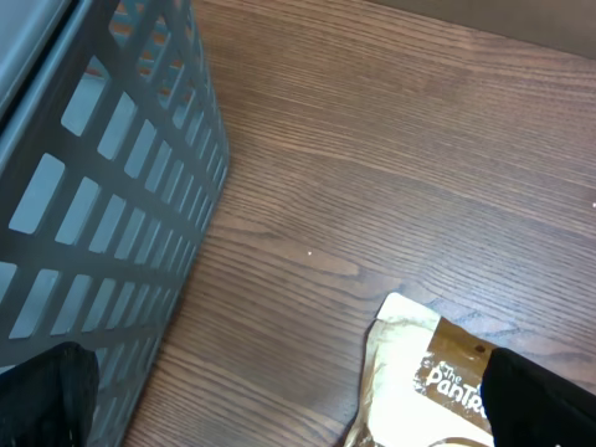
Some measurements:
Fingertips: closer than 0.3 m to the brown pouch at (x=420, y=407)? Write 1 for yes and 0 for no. 1
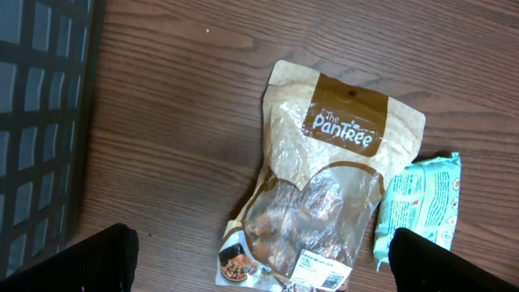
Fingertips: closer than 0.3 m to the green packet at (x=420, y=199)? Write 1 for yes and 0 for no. 1
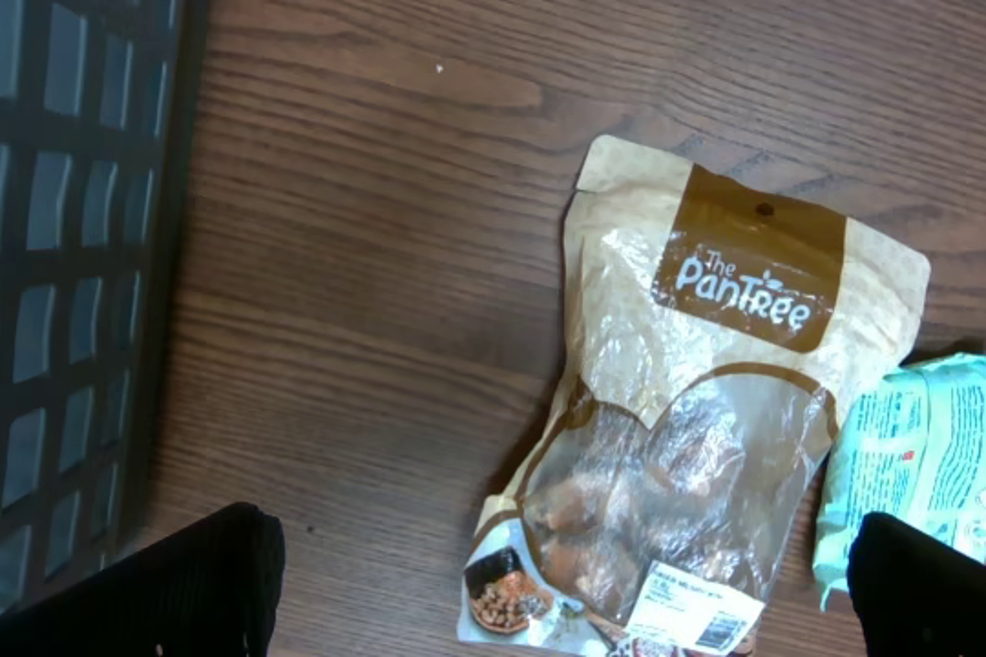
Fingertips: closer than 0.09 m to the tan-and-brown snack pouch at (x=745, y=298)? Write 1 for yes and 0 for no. 0
